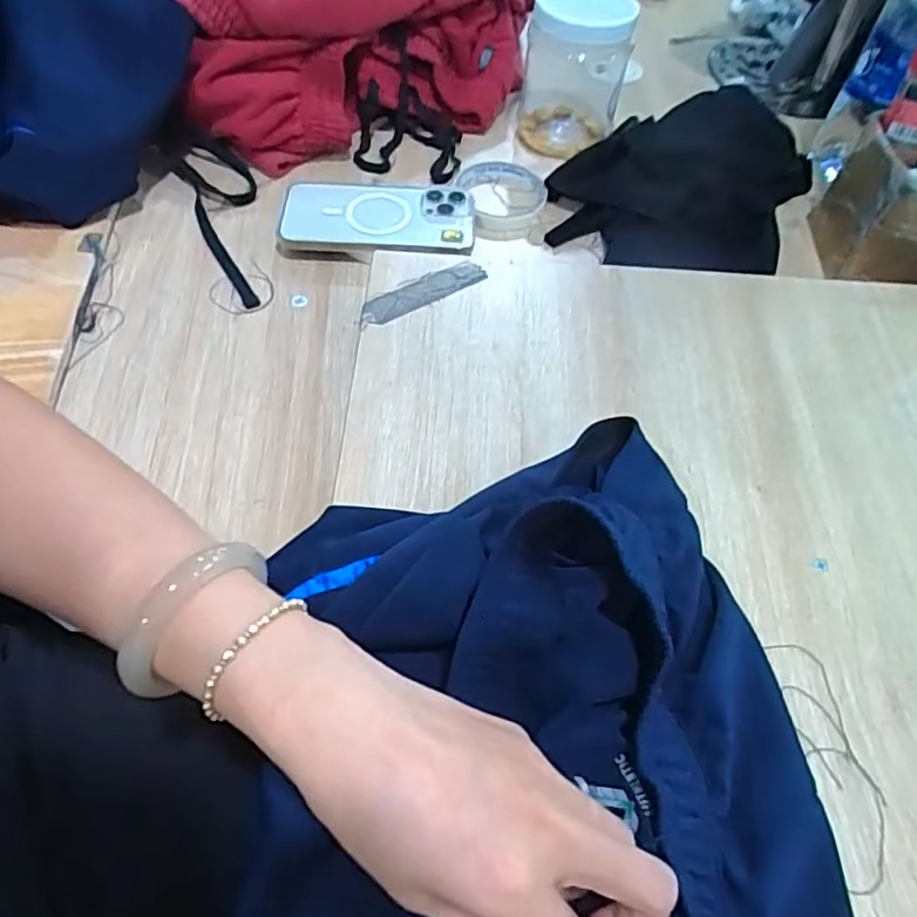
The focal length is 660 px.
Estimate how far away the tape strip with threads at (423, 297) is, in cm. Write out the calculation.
Endpoints: (359, 320), (480, 266)
True span ≈ 9.7 cm
Span in pixels = √((480 - 359)² + (320 - 266)²) = 133 px
Depth = focal length × true span / span in pixels = 660 × 9.7 / 133 = 48.1 cm
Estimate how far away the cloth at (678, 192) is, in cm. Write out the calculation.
Endpoints: (545, 180), (812, 180)
True span ≈ 23.8 cm
Span in pixels = 812 - 545 = 267 px
Depth = focal length × true span / span in pixels = 660 × 23.8 / 267 = 58.8 cm
